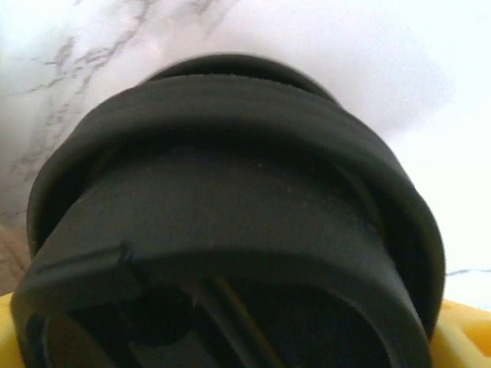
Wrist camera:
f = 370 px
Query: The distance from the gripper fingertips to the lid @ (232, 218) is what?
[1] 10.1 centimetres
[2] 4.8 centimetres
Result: 2
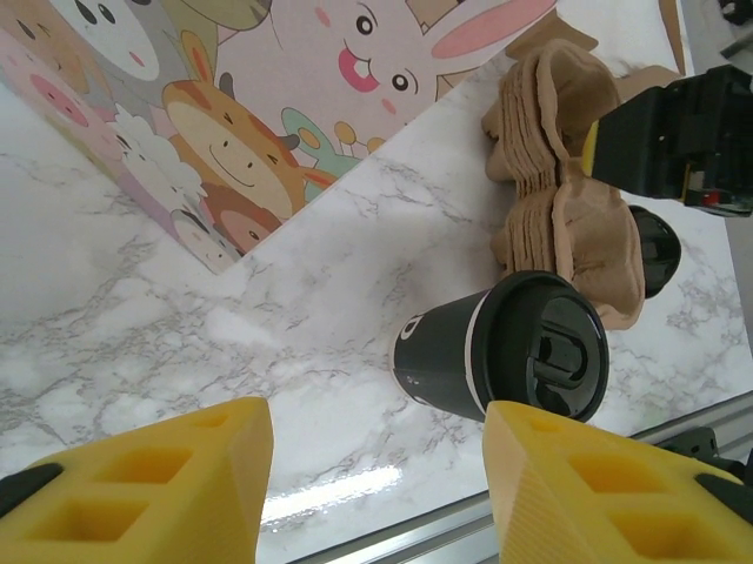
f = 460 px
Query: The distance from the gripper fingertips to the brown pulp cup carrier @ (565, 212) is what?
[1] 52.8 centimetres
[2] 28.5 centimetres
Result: 2
